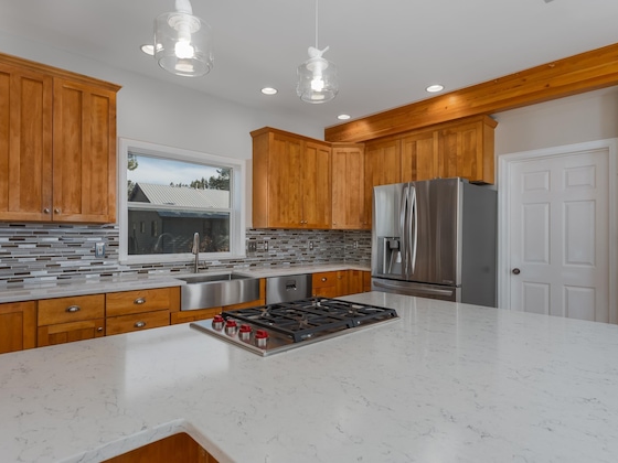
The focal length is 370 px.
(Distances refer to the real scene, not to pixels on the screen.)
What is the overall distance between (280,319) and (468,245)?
7.82 ft

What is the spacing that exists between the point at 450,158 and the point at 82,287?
3.32 meters

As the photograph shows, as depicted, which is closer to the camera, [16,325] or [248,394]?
[248,394]

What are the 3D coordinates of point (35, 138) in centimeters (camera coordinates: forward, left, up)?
(247, 177, 61)

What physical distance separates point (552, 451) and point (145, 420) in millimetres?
739

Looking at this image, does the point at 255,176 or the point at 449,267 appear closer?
the point at 449,267

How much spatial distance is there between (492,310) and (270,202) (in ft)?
8.29

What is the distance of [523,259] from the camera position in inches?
139

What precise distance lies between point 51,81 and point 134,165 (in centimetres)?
91

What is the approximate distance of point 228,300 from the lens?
3.09 metres

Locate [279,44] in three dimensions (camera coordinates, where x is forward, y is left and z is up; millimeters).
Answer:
(2722, 210, 1356)

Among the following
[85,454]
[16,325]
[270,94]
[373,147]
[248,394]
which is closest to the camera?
[85,454]

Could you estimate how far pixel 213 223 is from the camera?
152 inches

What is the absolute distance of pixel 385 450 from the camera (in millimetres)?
634

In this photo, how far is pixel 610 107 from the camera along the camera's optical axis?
9.81ft

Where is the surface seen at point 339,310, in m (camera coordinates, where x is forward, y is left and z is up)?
(1.64, -0.13, -0.35)

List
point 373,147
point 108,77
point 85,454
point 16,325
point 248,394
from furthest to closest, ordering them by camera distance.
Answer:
point 373,147 > point 108,77 > point 16,325 > point 248,394 > point 85,454

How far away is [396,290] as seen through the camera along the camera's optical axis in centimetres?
367

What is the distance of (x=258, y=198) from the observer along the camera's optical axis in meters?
3.94

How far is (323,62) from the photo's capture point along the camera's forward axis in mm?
1741

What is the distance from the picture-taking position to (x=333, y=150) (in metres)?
4.46

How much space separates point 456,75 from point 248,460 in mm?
3397

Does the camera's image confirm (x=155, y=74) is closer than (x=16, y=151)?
No
